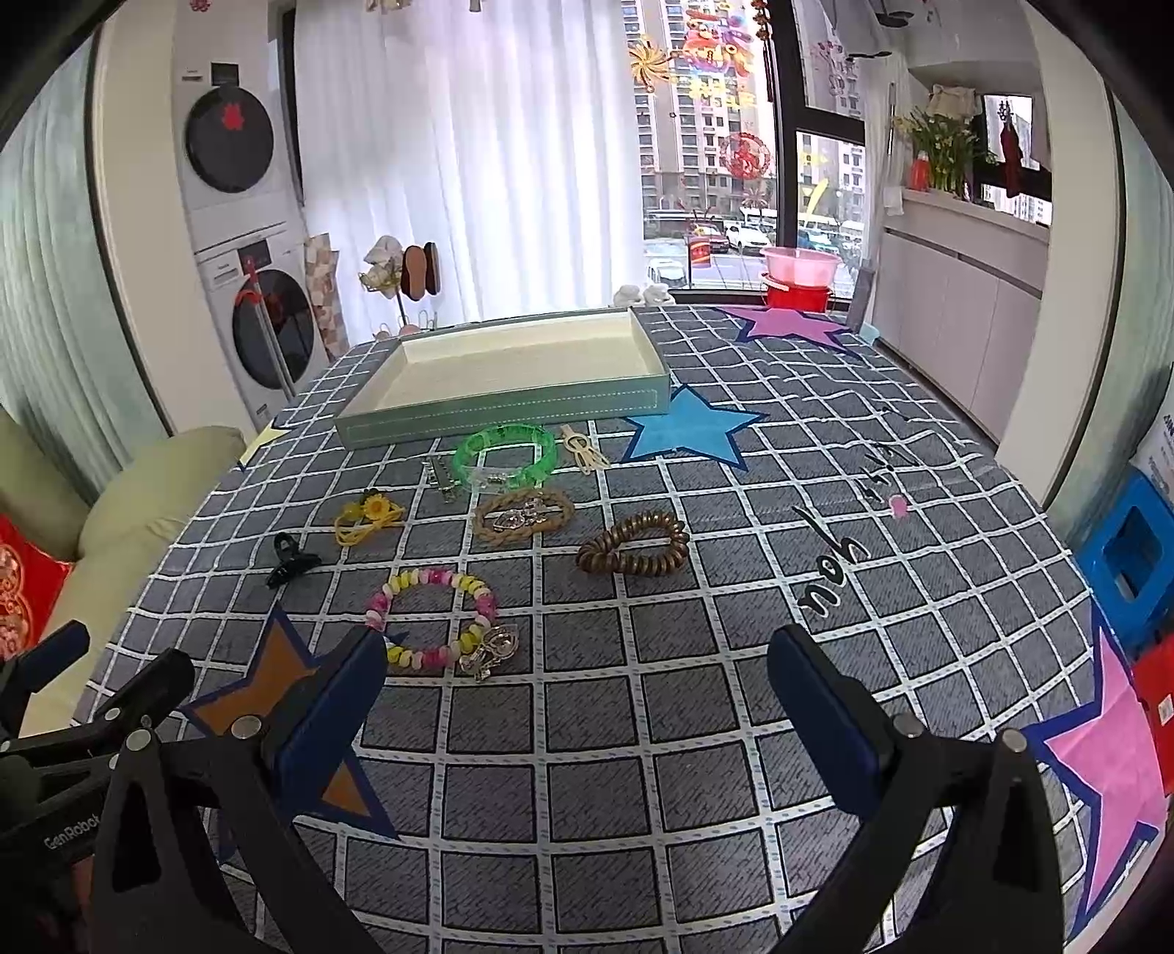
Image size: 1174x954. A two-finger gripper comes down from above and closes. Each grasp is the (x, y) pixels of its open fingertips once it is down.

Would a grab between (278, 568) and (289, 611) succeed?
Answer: No

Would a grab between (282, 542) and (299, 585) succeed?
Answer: Yes

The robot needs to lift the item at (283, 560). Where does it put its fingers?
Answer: [[264, 569], [328, 539]]

